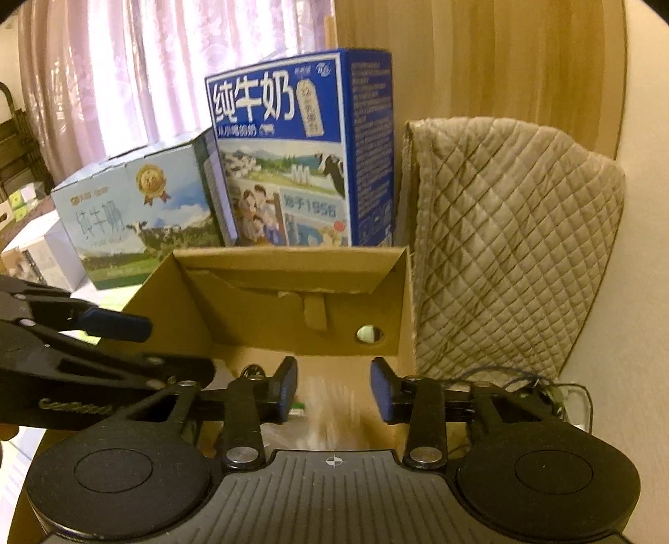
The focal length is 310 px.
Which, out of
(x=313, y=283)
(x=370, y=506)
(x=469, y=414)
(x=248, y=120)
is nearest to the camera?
(x=370, y=506)

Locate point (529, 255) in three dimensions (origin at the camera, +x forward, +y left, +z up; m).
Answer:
(0.436, -0.317, 0.055)

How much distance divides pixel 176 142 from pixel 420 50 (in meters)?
0.340

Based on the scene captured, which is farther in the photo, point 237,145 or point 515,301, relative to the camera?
point 515,301

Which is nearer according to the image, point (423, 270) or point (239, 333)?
point (239, 333)

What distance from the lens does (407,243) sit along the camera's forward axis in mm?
442

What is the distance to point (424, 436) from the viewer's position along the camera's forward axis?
0.064m

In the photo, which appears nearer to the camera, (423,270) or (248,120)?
(248,120)

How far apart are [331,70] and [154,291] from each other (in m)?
0.248

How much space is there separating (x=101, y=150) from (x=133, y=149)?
1.259 meters

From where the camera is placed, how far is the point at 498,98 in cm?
34.2

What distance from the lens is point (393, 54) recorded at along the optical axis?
12.65 inches

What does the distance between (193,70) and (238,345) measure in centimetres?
124.1

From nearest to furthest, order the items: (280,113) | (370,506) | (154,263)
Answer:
(370,506) → (280,113) → (154,263)

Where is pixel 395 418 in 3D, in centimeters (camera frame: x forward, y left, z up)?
(9.2, -1.9, -4.1)

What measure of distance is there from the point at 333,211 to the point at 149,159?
0.800 ft

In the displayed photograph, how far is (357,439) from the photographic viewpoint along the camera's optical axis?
244 millimetres

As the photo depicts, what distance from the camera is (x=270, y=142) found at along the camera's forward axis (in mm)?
321

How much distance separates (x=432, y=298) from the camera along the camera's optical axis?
0.477 m

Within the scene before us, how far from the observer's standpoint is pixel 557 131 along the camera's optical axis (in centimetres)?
33.2

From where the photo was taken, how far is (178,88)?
99.6 centimetres

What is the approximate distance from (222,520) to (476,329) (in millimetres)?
556

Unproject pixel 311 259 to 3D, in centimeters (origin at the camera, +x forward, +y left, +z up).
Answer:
(23.9, 1.8, 2.3)
